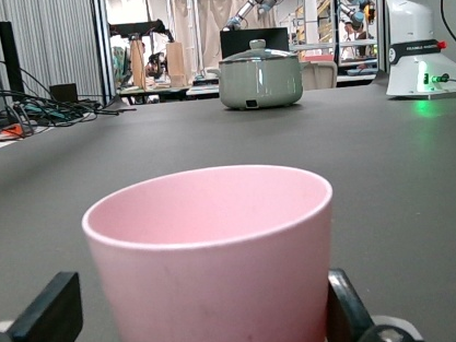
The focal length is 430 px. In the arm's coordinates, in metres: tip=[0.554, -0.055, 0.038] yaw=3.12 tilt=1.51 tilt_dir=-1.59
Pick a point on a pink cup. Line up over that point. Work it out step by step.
Pink cup: at (211, 256)
Spot straight below the gripper: (204, 299)
Gap right in the picture: about 0.010 m
Gap up in the picture: about -0.054 m (as if seen from straight overhead; perspective puts the point's pixel above the landing spot)
Picture right, in the arm's axes = (cos(yaw), sin(yaw)) = (cos(3.12), sin(3.12)) = (-1.000, 0.022)
Picture up, in the arm's axes = (-sin(yaw), cos(yaw)) = (-0.022, -1.000)
Move = gap right * picture right + gap up * picture up = 0.010 * (-1.000, 0.022) + (-0.054) * (-0.022, -1.000) = (-0.009, 0.054) m
Goal = tip + move = (0.554, -0.055) + (-0.009, 0.054) = (0.545, -0.001) m
Length of the move = sqrt((-0.009)^2 + 0.054^2) = 0.055 m
Lined up already (within 0.02 m)? 0.055 >= 0.02, so no
